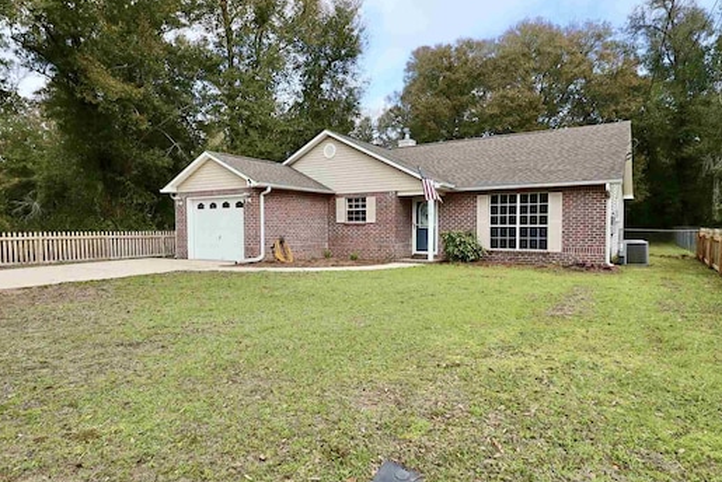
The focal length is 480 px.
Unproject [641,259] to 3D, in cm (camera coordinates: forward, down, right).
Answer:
(1522, 60, 852)

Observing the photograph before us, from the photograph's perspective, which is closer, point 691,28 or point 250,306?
point 250,306

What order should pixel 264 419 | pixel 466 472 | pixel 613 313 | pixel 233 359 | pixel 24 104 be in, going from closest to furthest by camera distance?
pixel 466 472
pixel 264 419
pixel 233 359
pixel 613 313
pixel 24 104

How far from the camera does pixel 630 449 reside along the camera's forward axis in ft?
9.74

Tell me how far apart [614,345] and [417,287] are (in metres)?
4.50

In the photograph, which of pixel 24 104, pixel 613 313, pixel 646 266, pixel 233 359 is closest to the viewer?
pixel 233 359

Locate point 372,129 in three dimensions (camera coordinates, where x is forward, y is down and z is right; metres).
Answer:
(36.03, -8.19, 0.77)

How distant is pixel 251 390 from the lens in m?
3.77

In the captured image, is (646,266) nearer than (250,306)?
No

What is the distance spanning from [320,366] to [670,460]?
2652 mm

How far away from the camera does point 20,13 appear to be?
1584 centimetres

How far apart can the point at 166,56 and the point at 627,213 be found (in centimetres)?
3111

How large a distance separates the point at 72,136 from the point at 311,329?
21.4m

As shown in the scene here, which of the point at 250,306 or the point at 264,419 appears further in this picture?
the point at 250,306

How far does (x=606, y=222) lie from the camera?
13.8m

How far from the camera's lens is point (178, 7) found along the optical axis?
23.4m

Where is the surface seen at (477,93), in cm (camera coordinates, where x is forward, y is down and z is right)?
(3522, -1049, 821)

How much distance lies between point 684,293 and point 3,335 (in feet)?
35.1

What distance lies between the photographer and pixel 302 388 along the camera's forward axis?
381 cm

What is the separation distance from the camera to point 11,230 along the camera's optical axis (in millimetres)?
20715

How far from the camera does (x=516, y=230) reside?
15193 mm

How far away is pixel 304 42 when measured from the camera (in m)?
28.6

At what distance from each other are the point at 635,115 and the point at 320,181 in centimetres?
2441
